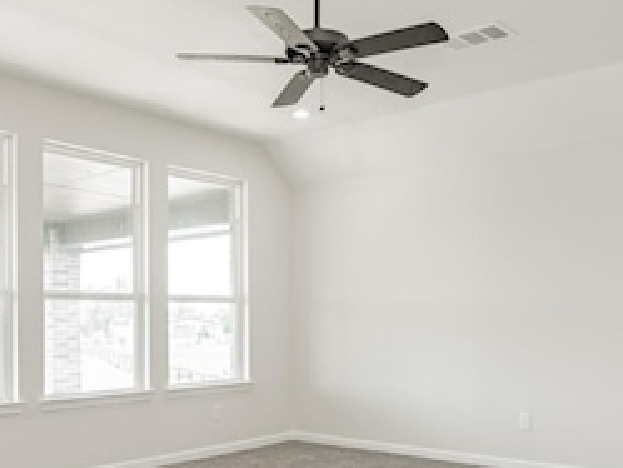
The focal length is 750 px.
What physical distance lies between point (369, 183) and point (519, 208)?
1523 millimetres

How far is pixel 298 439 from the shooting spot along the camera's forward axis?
7.20 metres

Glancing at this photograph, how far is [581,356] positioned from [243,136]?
11.6 ft

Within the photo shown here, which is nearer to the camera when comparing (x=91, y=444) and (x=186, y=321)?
(x=91, y=444)

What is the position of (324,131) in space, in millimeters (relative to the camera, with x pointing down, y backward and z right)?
(-883, -6834, 114)

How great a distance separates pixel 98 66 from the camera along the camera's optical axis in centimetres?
518

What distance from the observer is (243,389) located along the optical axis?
6866mm

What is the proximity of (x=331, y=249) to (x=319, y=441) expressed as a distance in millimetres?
1873

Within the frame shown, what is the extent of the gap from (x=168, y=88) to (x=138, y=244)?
1318mm

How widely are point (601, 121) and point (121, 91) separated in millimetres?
3521

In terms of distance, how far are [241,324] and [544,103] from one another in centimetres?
329

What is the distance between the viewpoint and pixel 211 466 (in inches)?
234

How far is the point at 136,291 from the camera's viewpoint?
6103mm

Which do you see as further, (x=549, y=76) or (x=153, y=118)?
(x=153, y=118)

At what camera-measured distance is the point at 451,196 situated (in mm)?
6455

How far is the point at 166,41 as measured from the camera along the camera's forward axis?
15.5ft

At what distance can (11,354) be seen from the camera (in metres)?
5.23

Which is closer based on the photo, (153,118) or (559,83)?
(559,83)

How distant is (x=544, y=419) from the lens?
5.70m

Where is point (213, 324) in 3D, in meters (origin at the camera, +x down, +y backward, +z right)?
(0.85, -6.83, -0.90)

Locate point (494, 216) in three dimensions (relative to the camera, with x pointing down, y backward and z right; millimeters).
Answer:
(-118, -6183, 1503)
